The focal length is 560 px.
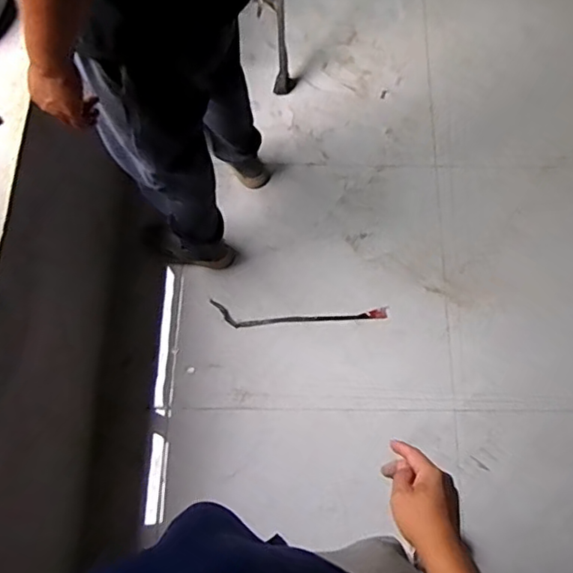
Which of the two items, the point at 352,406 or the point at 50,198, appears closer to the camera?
the point at 50,198

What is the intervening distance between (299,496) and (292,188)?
0.953 meters

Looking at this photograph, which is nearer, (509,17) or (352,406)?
(352,406)

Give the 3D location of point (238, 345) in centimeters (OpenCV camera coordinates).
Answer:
(-13.8, 17.5, 165.7)

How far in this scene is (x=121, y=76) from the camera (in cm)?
101.1

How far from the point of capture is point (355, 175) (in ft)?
6.005

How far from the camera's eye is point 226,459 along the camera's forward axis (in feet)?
4.987

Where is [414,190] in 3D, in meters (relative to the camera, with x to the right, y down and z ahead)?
(0.411, -0.307, 1.792)

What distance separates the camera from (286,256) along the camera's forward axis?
5.692ft

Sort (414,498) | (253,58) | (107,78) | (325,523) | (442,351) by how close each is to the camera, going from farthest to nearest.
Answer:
1. (253,58)
2. (442,351)
3. (325,523)
4. (107,78)
5. (414,498)

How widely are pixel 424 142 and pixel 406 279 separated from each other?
498 mm

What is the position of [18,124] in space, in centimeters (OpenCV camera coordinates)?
(-55.3, -33.2, 121.7)

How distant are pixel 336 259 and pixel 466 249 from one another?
1.325 feet

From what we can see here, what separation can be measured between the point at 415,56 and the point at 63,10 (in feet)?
4.886

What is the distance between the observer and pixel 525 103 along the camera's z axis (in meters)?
1.888

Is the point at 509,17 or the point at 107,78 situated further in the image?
the point at 509,17

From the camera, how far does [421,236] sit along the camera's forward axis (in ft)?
5.667

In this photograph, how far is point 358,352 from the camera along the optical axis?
5.309 ft

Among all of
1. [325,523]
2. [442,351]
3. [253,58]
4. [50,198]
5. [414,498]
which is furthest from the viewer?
[253,58]

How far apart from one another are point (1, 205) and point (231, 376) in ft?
2.464

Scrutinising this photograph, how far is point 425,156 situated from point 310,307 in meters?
0.640

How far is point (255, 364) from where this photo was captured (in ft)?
5.366

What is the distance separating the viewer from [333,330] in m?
1.650
